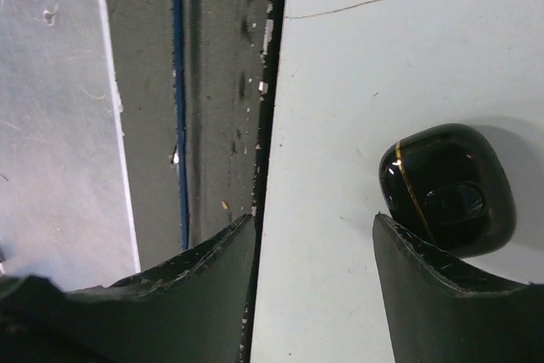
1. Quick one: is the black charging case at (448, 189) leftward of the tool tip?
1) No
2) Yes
1
